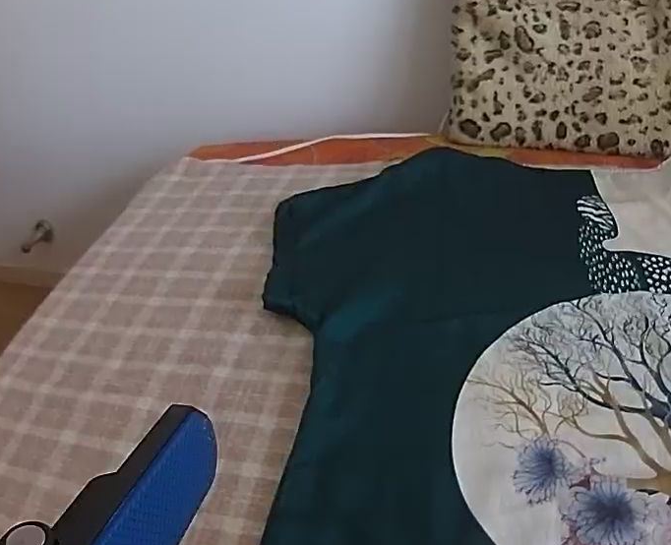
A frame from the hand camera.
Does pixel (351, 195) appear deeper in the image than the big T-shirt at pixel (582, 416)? Yes
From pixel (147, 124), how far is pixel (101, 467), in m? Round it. 0.69 m
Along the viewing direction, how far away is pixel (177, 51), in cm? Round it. 85 cm
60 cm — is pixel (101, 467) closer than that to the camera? Yes
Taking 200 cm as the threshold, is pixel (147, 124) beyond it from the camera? No
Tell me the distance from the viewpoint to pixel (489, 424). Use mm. 355 mm
